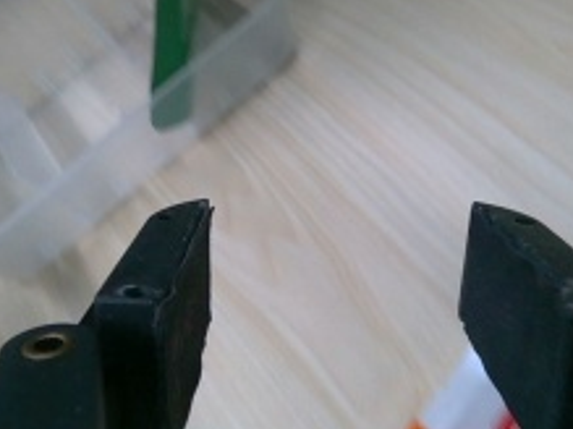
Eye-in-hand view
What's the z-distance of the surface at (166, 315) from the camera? 7.0 cm.
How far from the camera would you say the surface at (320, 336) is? 24.8 cm.
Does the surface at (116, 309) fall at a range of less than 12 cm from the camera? Yes.
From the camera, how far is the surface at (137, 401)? 7.2 cm.
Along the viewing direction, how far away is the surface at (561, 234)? 23.4 cm.
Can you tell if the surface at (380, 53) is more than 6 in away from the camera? Yes.
